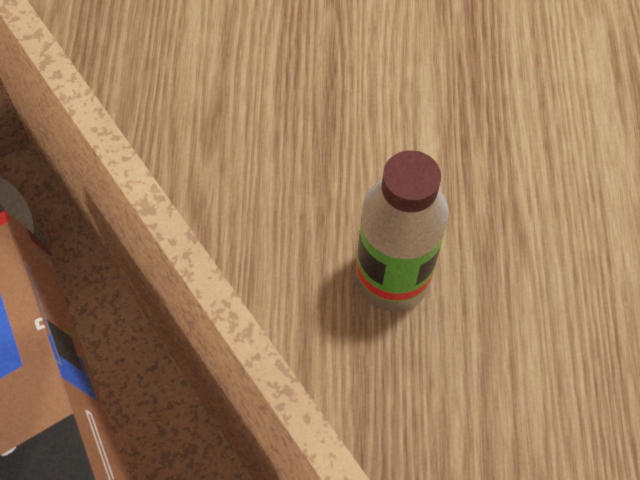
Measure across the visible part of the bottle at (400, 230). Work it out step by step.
True size ≈ 4.5 cm
Endpoints: (361, 220), (441, 241)
Apparent size = √((441 − 361)² + (241 − 220)²) = 83 px
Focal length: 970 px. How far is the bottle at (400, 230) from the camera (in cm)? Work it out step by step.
Distance = focal length × true size ÷ apparent size = 970 × 4.5 ÷ 83 = 52.6 cm
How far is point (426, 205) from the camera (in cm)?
50.1
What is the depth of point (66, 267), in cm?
60.6
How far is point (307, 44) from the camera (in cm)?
69.2
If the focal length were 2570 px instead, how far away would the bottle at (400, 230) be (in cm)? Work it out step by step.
Distance = focal length × true size ÷ apparent size = 2570 × 4.5 ÷ 83 = 139.3 cm
